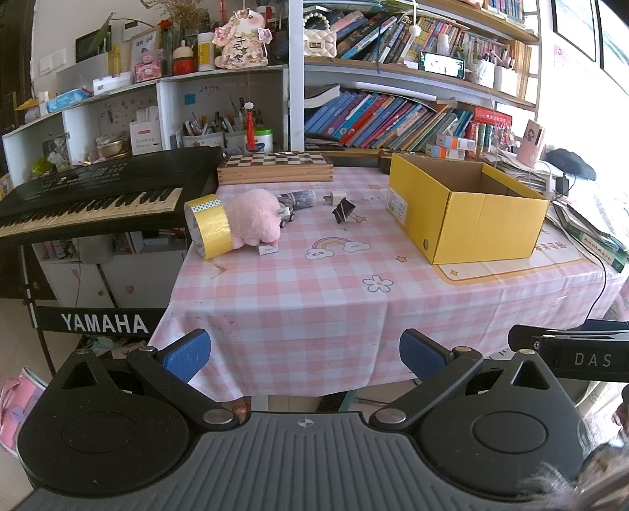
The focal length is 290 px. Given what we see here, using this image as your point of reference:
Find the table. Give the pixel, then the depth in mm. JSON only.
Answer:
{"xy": [283, 299], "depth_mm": 347}

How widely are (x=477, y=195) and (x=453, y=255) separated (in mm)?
99

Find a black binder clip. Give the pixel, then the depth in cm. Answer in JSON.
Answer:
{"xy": [344, 210], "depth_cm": 49.4}

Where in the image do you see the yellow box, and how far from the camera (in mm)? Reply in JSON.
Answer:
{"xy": [468, 212], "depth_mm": 360}

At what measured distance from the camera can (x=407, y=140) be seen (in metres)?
0.888

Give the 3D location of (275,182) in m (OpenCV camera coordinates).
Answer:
(-0.067, -0.191, 0.691)

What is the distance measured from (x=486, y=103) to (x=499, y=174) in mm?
810

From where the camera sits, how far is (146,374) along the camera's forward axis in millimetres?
73

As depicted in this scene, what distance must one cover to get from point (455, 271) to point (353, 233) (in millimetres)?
178

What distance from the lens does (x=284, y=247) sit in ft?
1.458

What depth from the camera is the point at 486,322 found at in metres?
0.393

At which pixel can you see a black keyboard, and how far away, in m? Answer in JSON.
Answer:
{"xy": [94, 197], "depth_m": 0.608}

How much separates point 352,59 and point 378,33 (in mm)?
126

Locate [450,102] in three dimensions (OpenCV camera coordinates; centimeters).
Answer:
(54.2, -58.9, 86.9)

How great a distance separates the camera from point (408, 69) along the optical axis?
2.287 ft

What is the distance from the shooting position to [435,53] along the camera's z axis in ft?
2.263

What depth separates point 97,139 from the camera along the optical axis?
85.4 centimetres

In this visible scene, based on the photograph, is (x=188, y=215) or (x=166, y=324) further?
(x=188, y=215)

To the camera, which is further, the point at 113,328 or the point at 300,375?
the point at 113,328

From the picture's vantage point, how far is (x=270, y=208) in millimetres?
388

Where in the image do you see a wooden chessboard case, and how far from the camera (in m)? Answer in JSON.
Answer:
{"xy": [275, 167], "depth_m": 0.678}

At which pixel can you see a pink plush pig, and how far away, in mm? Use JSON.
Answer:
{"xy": [256, 218], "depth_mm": 382}

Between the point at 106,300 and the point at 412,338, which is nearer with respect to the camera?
the point at 412,338
